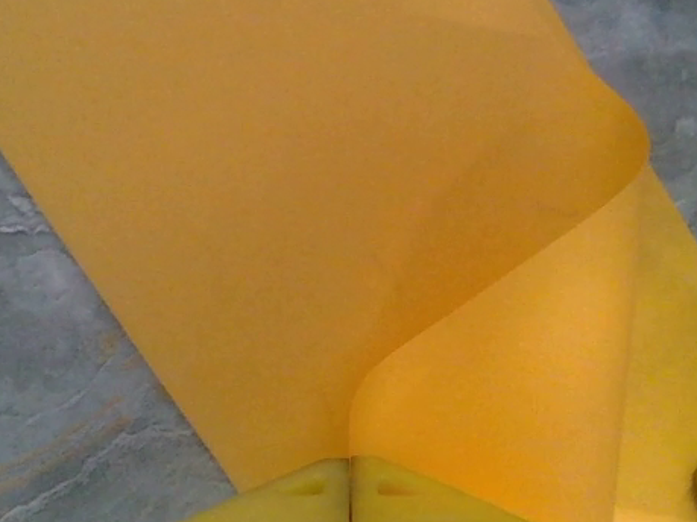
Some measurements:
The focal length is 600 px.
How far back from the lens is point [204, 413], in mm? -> About 97 millimetres from the camera.
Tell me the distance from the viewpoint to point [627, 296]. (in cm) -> Somewhere near 11.3 centimetres.
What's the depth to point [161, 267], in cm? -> Maybe 9.6 centimetres.
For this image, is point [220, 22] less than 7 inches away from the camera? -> Yes.
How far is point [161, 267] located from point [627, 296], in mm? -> roughly 85 millimetres
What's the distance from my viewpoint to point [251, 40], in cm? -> 10.0 centimetres or so.
